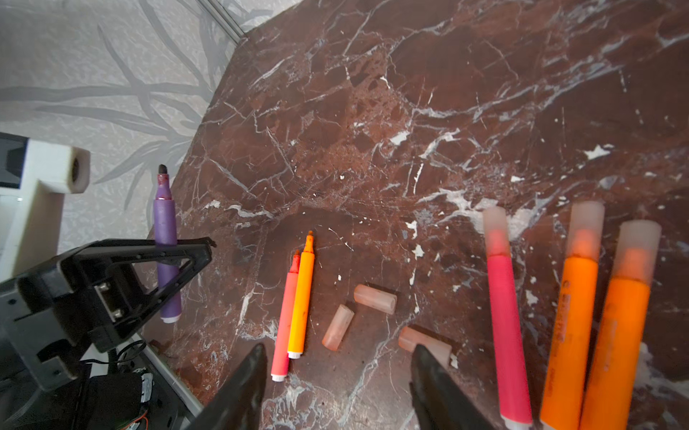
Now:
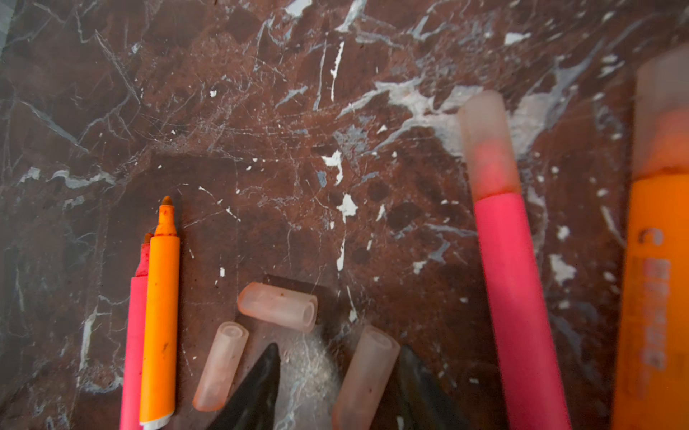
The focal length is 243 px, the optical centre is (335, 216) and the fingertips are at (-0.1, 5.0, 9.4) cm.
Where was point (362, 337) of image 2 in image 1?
[421, 321]
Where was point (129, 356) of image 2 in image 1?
[283, 315]
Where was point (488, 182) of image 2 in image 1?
[493, 249]
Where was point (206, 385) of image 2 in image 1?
[331, 334]
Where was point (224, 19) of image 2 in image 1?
[352, 137]
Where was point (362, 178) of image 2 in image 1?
[428, 238]
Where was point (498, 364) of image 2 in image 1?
[493, 342]
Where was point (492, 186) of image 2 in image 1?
[494, 251]
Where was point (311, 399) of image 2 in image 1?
[388, 353]
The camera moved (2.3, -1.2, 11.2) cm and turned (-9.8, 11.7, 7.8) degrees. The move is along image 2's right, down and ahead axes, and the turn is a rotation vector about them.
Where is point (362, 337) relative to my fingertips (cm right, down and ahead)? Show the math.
In image 1: (421, 321)
Lens distortion: small, but non-square pixels can throw off triangulation
Depth by eye ≈ 10.5 cm
Right of the camera ≈ 1.2 cm
Down from the camera ≈ 4.9 cm
Offset = (right, down, depth) - fingertips = (1.2, 4.9, 10.5) - (-0.1, 5.0, 9.4) = (1.3, -0.1, 1.1) cm
Between the fingers? maybe
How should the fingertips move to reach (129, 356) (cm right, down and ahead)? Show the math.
In image 1: (283, 315)
Lens distortion: small
With the camera's turn undone = (283, 315) rotated by (9.8, -11.7, -7.8) degrees = (244, 283)
Shift in x = 244 - 129 = 115 px
Pixels from centre = 244 - 335 = -91 px
Depth = (focal length × move right - pixels from centre × move ahead) / shift = (243 × 2.3 - (-91) × 11.2) / 115 = (558.9 - (-1019.2)) / 115 = 1578.1 / 115 = 13.7 cm
Right of the camera ≈ -11.7 cm
Down from the camera ≈ 7.4 cm
Offset = (right, down, depth) - fingertips = (-11.7, 7.4, 13.7) - (-0.1, 5.0, 9.4) = (-11.6, 2.4, 4.3) cm
Between the fingers? no
